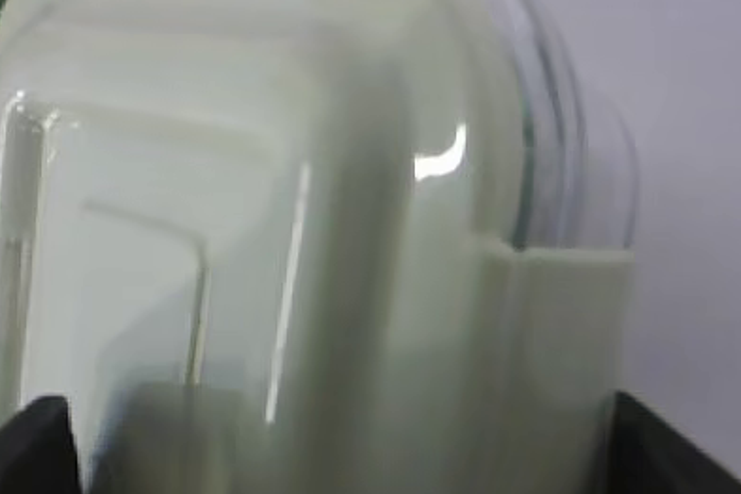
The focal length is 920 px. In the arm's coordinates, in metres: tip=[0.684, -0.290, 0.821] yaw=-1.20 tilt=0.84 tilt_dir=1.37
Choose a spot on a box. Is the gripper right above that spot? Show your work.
Box: at (296, 183)
Where the gripper would land: (329, 457)
Offset right in the image ~ 0.018 m, after correcting for the viewing angle (in raw pixels, the point is left of the landing spot)
Offset up in the image ~ 0.034 m
Image right, in the arm's axes = (cos(yaw), sin(yaw)) = (cos(-1.20), sin(-1.20)) = (0.362, -0.932)
Image up, in the arm's axes = (-sin(yaw), cos(yaw)) = (0.932, 0.362)
Move = offset right * image right + offset up * image up = 0.018 * (0.362, -0.932) + 0.034 * (0.932, 0.362) = (0.038, -0.004) m
New position = tip + move = (0.684, -0.290) + (0.038, -0.004) = (0.722, -0.294) m
Distance to move = sqrt(0.038**2 + (-0.004)**2) = 0.038 m
Lined up (within 0.02 m)? 0.038 >= 0.02, so no
